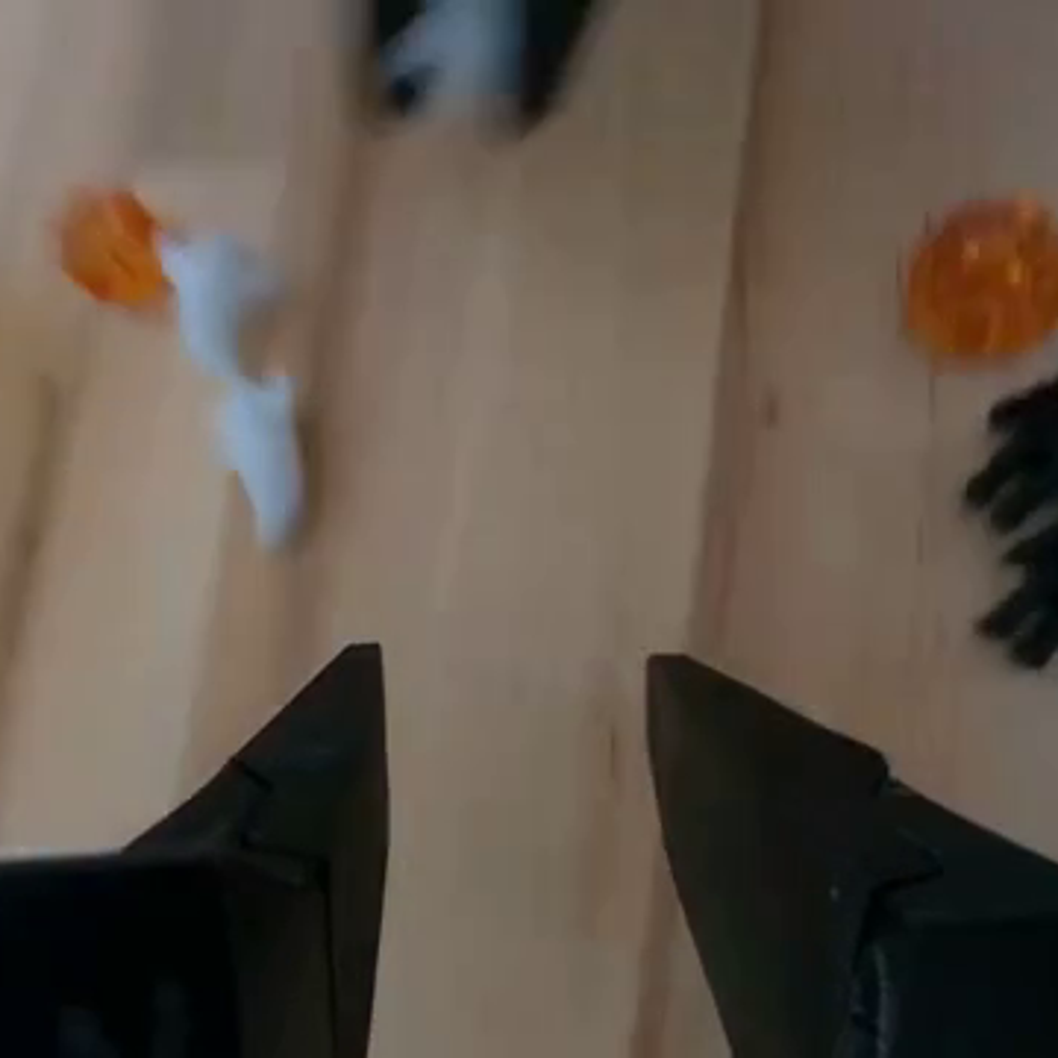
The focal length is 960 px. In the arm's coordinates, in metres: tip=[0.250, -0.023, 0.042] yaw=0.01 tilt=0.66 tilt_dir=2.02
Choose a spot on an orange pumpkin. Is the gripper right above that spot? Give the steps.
Orange pumpkin: at (110, 230)
Going straight down, the gripper lands at: (638, 722)
Error right in the picture ≈ -0.102 m
Error up in the picture ≈ 0.100 m
Picture right, in the arm's axes = (cos(yaw), sin(yaw)) = (cos(0.01), sin(0.01)) = (1.000, 0.010)
Picture up, in the arm's axes = (-sin(yaw), cos(yaw)) = (-0.010, 1.000)
Move = error right · picture right + error up · picture up = -0.102 · (1.000, 0.010) + 0.100 · (-0.010, 1.000) = (-0.103, 0.099) m
New position = tip + move = (0.250, -0.023) + (-0.103, 0.099) = (0.147, 0.076) m
Length of the move = √((-0.103)² + 0.099²) = 0.143 m
Lined up (within 0.02 m)? 0.143 ≥ 0.02, so no
